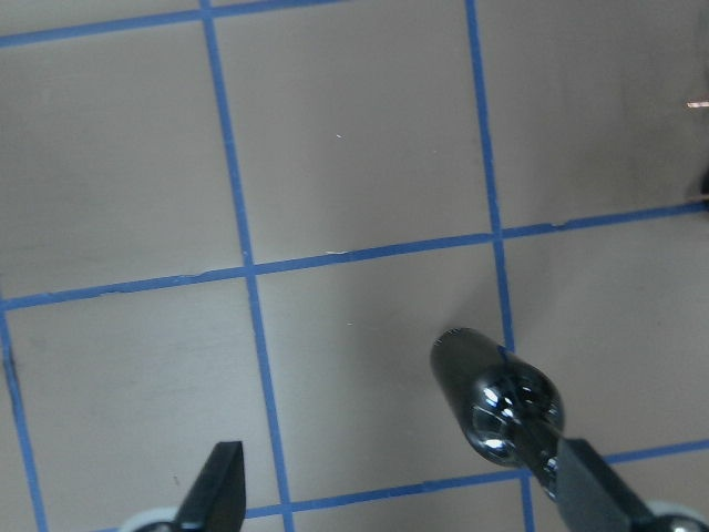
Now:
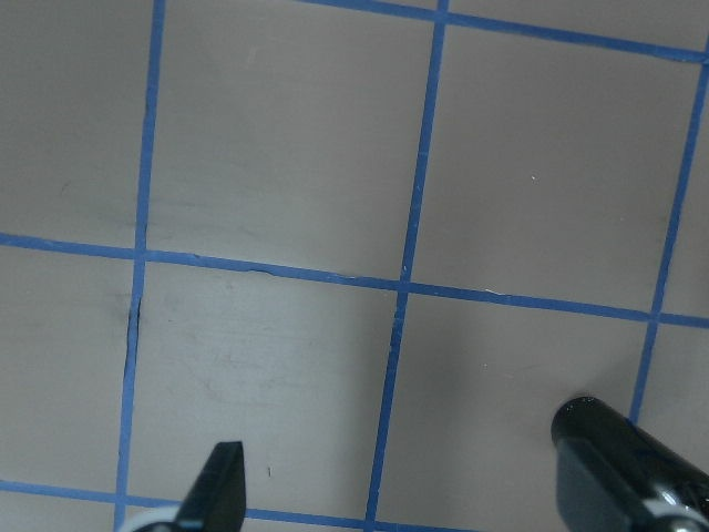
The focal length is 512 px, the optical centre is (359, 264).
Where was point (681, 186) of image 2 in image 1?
[482, 105]
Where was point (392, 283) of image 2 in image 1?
[238, 270]
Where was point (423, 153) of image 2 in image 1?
[229, 142]
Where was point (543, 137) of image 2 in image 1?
[336, 97]
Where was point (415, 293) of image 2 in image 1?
[262, 273]
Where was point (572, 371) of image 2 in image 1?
[434, 308]
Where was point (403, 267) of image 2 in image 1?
[243, 252]
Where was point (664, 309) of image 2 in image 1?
[503, 225]
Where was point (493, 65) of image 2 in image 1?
[269, 44]
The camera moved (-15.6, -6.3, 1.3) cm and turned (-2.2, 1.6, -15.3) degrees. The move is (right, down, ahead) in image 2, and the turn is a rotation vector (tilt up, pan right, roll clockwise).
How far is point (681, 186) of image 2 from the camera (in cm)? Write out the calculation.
Match in image 1: (482, 105)
Lens distortion: small
Corrected for the turn = (482, 105) rotated by (2.2, -1.6, 15.3) degrees = (509, 121)
Shift in x = 509 - 681 = -172 px
Pixels from centre = 509 - 359 = 150 px
Depth = (focal length * move right - pixels from centre * move ahead) / shift = (512 * (-15.6) - 150 * 1.3) / (-172) = (-7987.2 - 195) / (-172) = -8182.2 / (-172) = 47.6 cm
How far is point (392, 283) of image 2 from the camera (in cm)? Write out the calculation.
Match in image 1: (238, 270)
Lens distortion: small
Corrected for the turn = (238, 270) rotated by (2.2, -1.6, 15.3) degrees = (228, 216)
Shift in x = 228 - 392 = -164 px
Pixels from centre = 228 - 359 = -131 px
Depth = (focal length * move right - pixels from centre * move ahead) / shift = (512 * (-15.6) - (-131) * 1.3) / (-164) = (-7987.2 - (-170.3)) / (-164) = -7816.9 / (-164) = 47.7 cm
